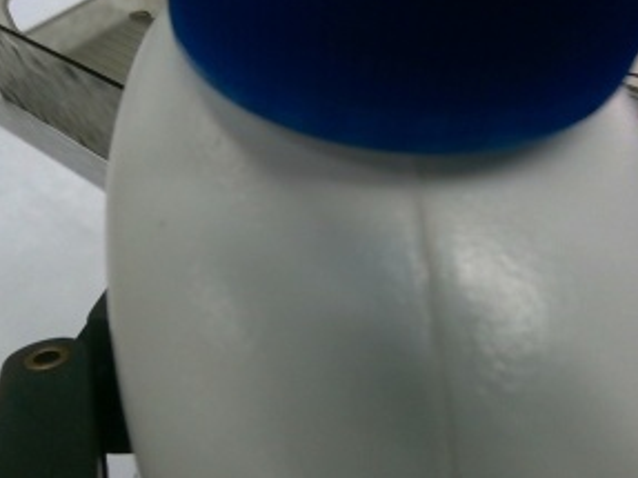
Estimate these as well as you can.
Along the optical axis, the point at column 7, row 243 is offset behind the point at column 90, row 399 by 20.4 centimetres.
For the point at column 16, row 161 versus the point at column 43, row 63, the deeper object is the point at column 16, row 161.
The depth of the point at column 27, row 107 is 32.6 centimetres.
